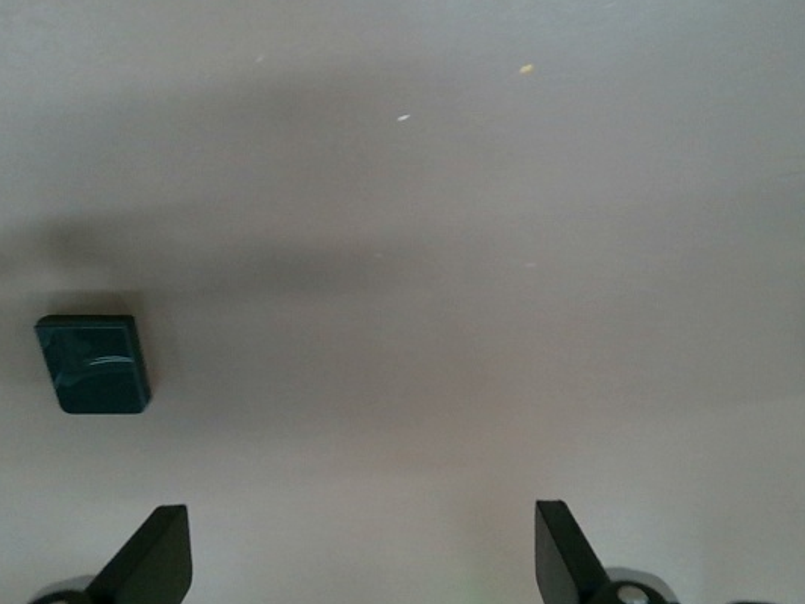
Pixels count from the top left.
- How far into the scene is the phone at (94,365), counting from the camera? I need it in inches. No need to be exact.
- 18 inches
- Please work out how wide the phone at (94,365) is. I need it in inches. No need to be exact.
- 3 inches
